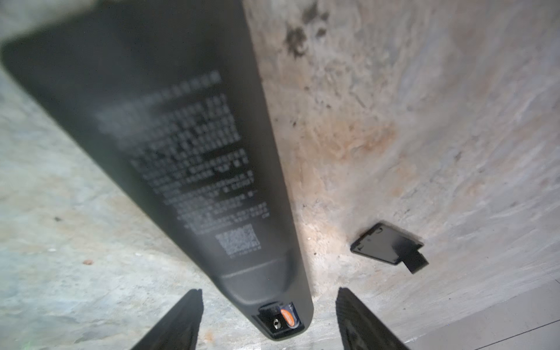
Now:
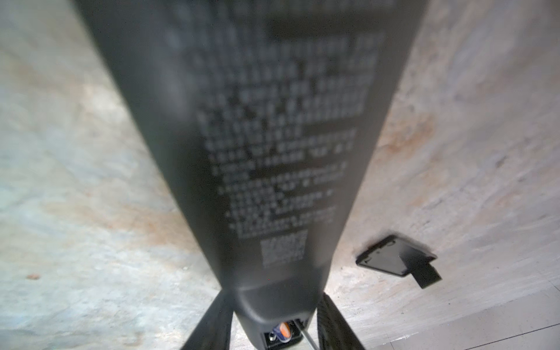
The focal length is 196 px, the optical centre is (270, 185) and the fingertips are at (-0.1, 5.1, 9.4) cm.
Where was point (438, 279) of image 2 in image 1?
[426, 264]
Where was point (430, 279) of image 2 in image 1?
[419, 265]
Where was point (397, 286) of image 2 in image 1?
[393, 276]
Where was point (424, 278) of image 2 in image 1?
[413, 264]
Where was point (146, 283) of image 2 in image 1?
[173, 270]
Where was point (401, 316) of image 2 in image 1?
[404, 313]
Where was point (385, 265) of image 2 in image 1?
[377, 253]
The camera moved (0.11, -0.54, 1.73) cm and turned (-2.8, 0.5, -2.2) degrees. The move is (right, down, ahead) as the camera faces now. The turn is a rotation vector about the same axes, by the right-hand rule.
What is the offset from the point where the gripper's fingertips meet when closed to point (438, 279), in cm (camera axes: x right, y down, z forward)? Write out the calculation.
Match in image 1: (426, 264)
Lens distortion: small
Corrected for the turn = (426, 264) rotated by (2.8, -0.5, 2.2) degrees = (417, 258)
Disparity in x = 417 - 438 = -21 px
Pixels from centre = 417 - 270 = 147 px
Depth = (focal length * move right - pixels from centre * move ahead) / disparity = (196 * 0.11 - 147 * 1.73) / (-21) = (21.56 - 254.31) / (-21) = -232.75 / (-21) = 11.1 cm
Right of the camera ~ 9.6 cm
Down from the camera ~ 4.9 cm
From the fingertips = (right, down, depth) - fingertips = (9.6, 4.9, 11.1) - (-0.1, 5.1, 9.4) = (9.7, -0.2, 1.7) cm
Between the fingers? no
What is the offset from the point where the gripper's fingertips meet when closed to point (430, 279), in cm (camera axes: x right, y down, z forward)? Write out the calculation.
Match in image 1: (419, 265)
Lens distortion: small
Corrected for the turn = (419, 265) rotated by (2.8, -0.5, 2.2) degrees = (411, 259)
Disparity in y = 259 - 279 = -20 px
Pixels from centre = 259 - 185 = 74 px
Depth = (focal length * move down - pixels from centre * move ahead) / disparity = (196 * (-0.54) - 74 * 1.73) / (-20) = (-105.84 - 128.02) / (-20) = -233.86 / (-20) = 11.7 cm
Right of the camera ~ 9.6 cm
Down from the camera ~ 5.2 cm
From the fingertips = (right, down, depth) - fingertips = (9.6, 5.2, 11.7) - (-0.1, 5.1, 9.4) = (9.7, 0.1, 2.3) cm
Between the fingers? no
